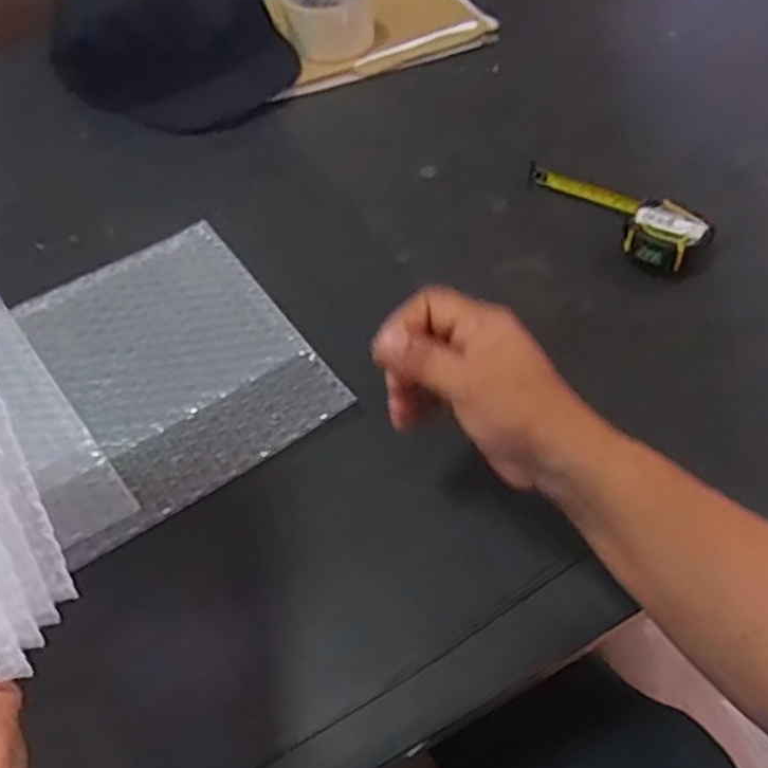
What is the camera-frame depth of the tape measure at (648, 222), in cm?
58.1
